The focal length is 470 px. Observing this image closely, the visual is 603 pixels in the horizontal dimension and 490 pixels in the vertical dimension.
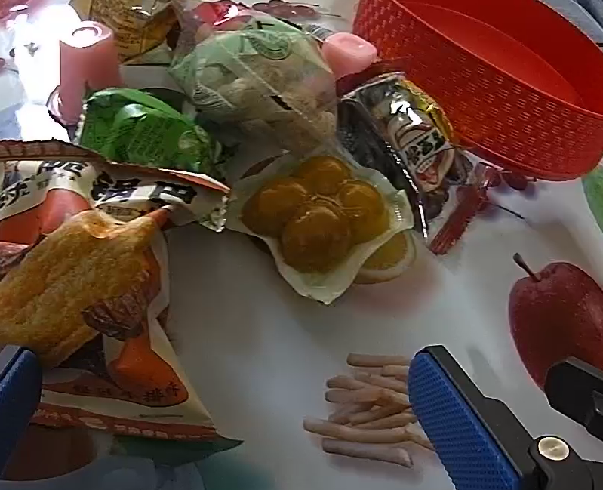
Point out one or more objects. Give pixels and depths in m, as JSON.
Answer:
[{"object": "orange snack bag", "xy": [87, 296], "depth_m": 0.109}]

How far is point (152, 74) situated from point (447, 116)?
0.548 feet

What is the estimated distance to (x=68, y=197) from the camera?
4.70 inches

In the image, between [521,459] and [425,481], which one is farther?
[425,481]

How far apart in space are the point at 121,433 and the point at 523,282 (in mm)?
185

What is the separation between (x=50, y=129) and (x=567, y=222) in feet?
0.941

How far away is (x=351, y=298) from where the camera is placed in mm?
181

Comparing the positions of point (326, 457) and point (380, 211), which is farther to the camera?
point (380, 211)

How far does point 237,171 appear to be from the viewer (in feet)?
0.654

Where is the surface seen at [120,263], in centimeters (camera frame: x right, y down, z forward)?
(-4.5, 0.5, 11.0)

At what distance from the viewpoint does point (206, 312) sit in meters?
0.163

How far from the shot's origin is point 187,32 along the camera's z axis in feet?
0.677

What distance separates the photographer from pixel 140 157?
0.156 metres

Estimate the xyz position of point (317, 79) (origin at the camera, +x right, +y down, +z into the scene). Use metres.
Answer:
(0.008, -0.066, 0.179)

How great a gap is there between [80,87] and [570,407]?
0.797 ft

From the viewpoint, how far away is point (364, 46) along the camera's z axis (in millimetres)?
220

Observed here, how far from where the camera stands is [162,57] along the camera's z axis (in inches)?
9.39

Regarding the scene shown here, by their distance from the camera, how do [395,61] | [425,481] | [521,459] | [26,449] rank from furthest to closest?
[395,61], [425,481], [26,449], [521,459]
